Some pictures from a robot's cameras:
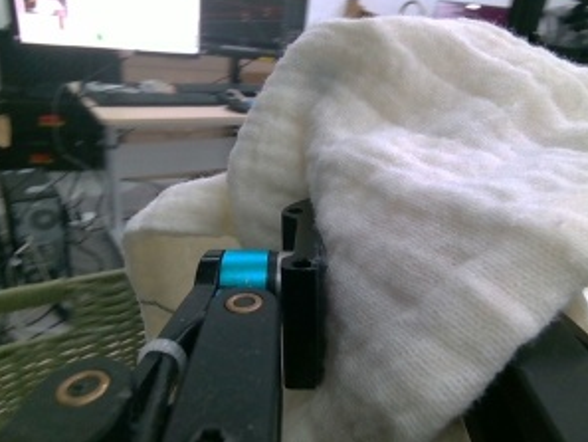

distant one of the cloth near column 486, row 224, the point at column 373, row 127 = The point at column 373, row 127
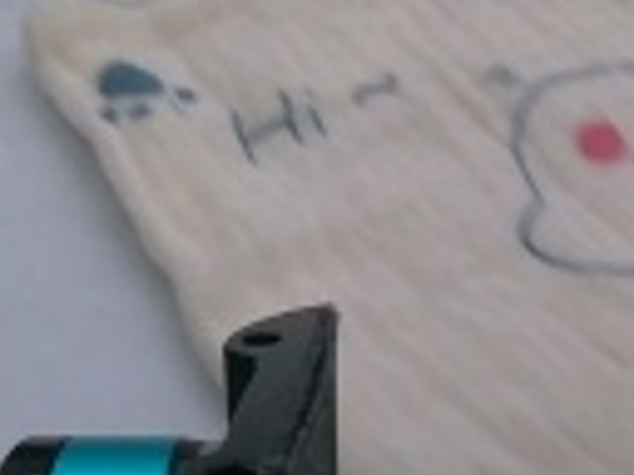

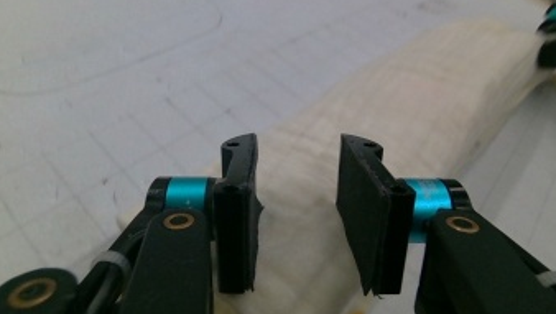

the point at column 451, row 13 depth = 323mm
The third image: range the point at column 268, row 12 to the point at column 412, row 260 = 188mm
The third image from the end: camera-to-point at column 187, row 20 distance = 1650mm
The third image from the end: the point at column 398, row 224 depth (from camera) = 80mm
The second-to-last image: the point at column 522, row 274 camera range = 158mm
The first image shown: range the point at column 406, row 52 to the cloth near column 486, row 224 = 57mm
